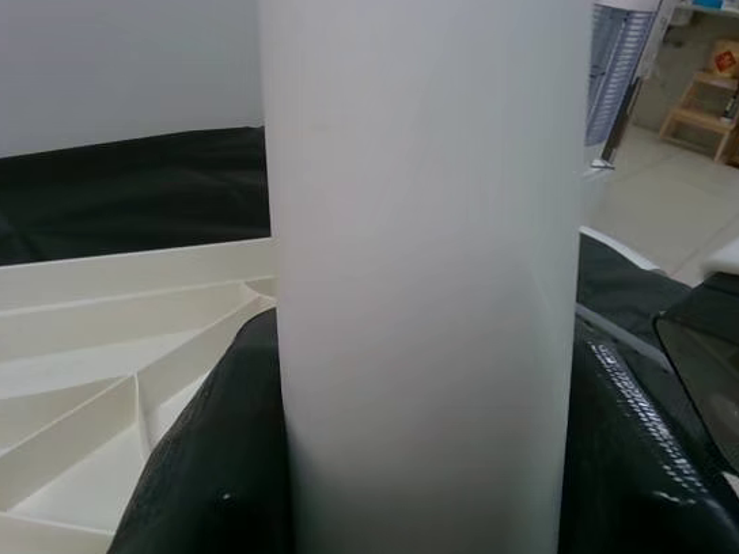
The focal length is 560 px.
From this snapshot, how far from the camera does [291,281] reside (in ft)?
0.202

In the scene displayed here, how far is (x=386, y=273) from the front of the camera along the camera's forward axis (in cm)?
5.7

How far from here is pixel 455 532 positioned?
59mm

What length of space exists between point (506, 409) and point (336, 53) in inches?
1.58

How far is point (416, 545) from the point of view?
60 millimetres

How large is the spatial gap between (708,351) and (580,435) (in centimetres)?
4.1

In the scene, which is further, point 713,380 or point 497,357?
point 713,380

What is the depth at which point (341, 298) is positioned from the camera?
0.190ft

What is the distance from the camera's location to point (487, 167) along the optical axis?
0.182 feet

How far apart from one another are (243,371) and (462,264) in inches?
1.15

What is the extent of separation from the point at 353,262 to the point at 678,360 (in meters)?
0.074

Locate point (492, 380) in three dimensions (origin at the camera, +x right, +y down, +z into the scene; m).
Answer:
(0.013, 0.011, 0.057)

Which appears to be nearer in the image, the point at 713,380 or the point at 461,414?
the point at 461,414

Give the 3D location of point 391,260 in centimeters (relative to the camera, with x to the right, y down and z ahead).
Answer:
(0.2, -0.2, 5.6)

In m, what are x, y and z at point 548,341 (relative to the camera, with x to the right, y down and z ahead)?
(0.019, 0.007, 0.059)

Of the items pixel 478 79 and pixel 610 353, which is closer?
pixel 478 79

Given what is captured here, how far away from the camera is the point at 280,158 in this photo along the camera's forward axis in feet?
0.201

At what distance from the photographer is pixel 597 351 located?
0.245 ft

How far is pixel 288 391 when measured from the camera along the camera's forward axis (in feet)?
0.208

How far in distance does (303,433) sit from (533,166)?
1.48 inches
